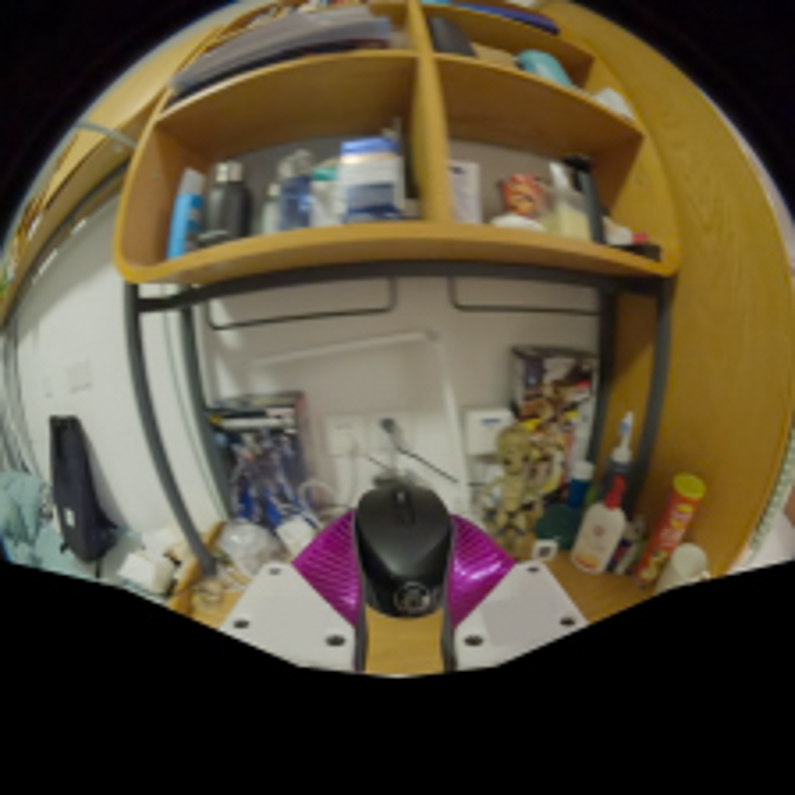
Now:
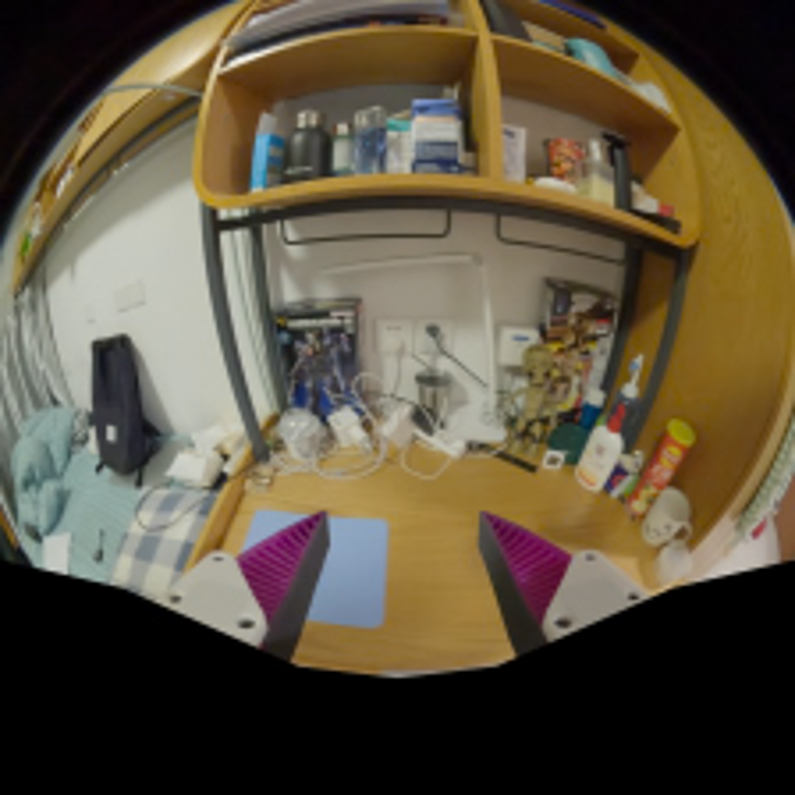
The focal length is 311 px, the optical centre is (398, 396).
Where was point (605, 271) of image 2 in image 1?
[578, 327]
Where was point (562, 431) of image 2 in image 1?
[550, 515]
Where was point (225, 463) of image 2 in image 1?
[176, 569]
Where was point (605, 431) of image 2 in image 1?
[602, 509]
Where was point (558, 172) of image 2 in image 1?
[517, 213]
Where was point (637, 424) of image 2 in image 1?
[633, 488]
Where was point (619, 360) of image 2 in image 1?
[604, 423]
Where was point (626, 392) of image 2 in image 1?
[617, 457]
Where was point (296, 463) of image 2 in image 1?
[247, 579]
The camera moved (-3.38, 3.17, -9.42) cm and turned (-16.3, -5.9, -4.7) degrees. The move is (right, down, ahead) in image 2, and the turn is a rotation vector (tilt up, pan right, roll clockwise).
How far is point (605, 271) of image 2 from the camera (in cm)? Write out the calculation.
Match in image 1: (578, 327)
Lens distortion: too large to triangulate
Estimated depth: about 58.7 cm
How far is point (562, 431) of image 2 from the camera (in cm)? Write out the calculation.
Match in image 1: (550, 515)
Lens distortion: too large to triangulate
Estimated depth: about 68.2 cm
